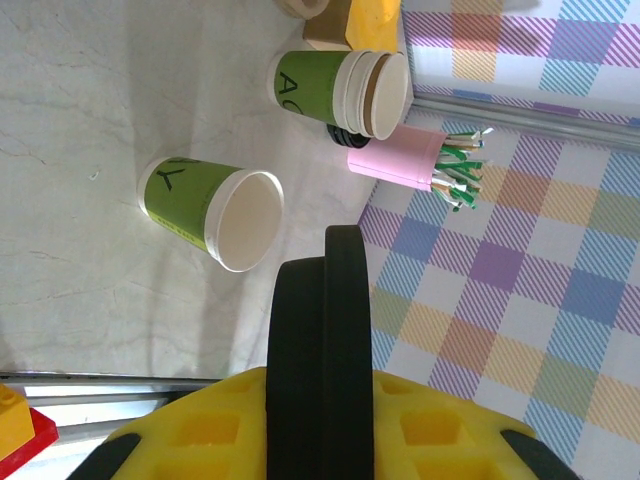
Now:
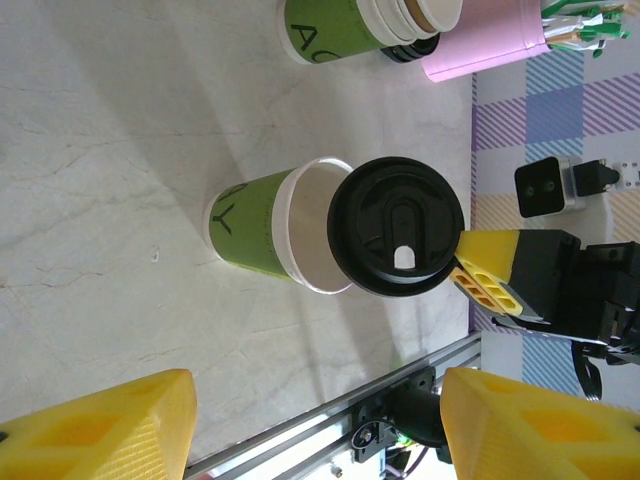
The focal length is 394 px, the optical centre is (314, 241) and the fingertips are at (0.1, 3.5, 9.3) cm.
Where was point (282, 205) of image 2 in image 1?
[228, 188]
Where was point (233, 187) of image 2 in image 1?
[184, 158]
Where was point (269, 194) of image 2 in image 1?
[220, 175]
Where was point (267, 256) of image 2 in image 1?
[195, 219]
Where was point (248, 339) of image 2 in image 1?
[124, 285]
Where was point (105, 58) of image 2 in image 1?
[145, 11]
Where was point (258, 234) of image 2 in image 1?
[196, 200]
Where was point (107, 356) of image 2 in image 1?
[6, 233]
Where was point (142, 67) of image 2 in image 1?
[166, 33]
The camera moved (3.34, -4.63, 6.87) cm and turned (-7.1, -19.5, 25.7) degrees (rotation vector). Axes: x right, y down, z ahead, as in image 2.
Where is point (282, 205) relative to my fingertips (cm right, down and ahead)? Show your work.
Same point in image 1: (228, 188)
Lens distortion: small
With the camera's turn undone = (228, 188) rotated by (7.1, 19.5, -25.7) degrees = (334, 153)
Disparity in x = 334 − 282 = 52 px
Pixels from centre = 334 − 314 = 20 px
Depth = (focal length × move right − pixels from centre × move ahead) ÷ disparity = (394 × 3.34 − 20 × 6.87) ÷ 52 = (1315.96 − 137.4) ÷ 52 = 1178.56 ÷ 52 = 22.7 cm
Right of the camera = (x − centre x) × depth ÷ focal length = (282 − 314) × 22.7 ÷ 394 = -1.8 cm
Down from the camera = (y − centre y) × depth ÷ focal length = (205 − 241) × 22.7 ÷ 394 = -2.1 cm
From the fingertips = (right, down, depth) − fingertips = (-1.8, -2.1, 22.7) − (0.1, 3.5, 9.3) = (-1.9, -5.6, 13.4) cm
Between the fingers? no
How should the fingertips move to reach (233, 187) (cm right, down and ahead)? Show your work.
Same point in image 1: (184, 158)
Lens distortion: small
With the camera's turn undone = (184, 158) rotated by (7.1, 19.5, -25.7) degrees = (285, 148)
Disparity in x = 285 − 233 = 52 px
Pixels from centre = 285 − 314 = -29 px
Depth = (focal length × move right − pixels from centre × move ahead) ÷ disparity = (394 × 3.34 − (-29) × 6.87) ÷ 52 = (1315.96 − (-199.23)) ÷ 52 = 1515.19 ÷ 52 = 29.1 cm
Right of the camera = (x − centre x) × depth ÷ focal length = (233 − 314) × 29.1 ÷ 394 = -6.0 cm
Down from the camera = (y − centre y) × depth ÷ focal length = (187 − 241) × 29.1 ÷ 394 = -4.0 cm
From the fingertips = (right, down, depth) − fingertips = (-6.0, -4.0, 29.1) − (0.1, 3.5, 9.3) = (-6.1, -7.5, 19.8) cm
Between the fingers? no
